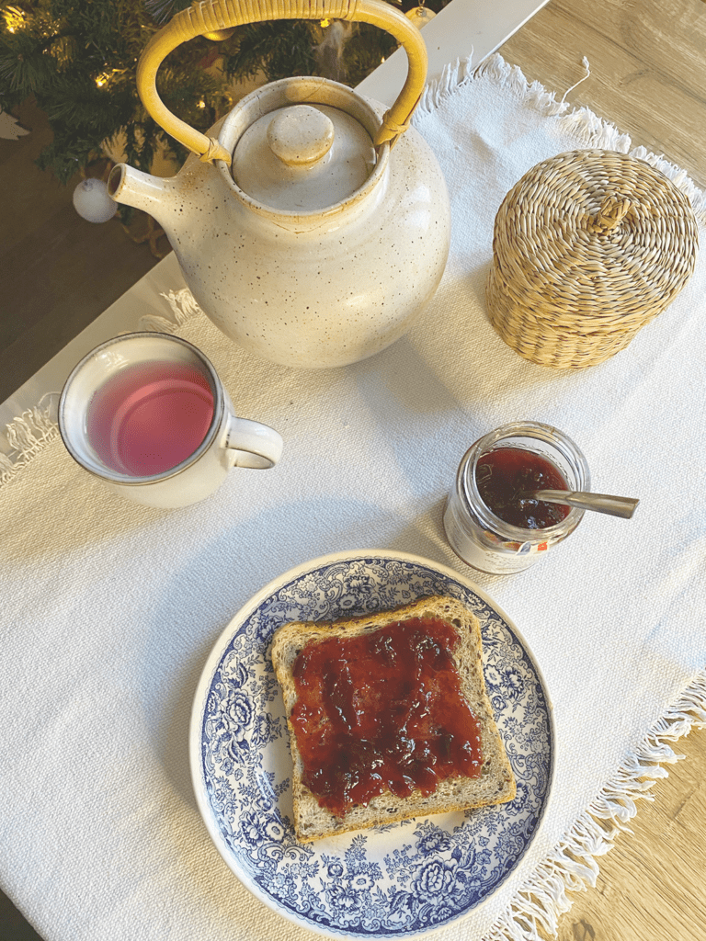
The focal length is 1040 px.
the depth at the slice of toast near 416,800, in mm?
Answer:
519 millimetres.
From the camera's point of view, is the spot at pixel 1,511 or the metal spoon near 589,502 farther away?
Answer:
The spot at pixel 1,511.
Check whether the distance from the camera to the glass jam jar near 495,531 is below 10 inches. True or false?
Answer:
False.
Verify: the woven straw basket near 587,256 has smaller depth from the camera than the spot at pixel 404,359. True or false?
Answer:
True.
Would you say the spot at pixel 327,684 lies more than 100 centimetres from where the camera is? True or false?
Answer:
False.
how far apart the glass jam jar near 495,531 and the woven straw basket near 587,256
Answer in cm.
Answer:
14.2 centimetres.
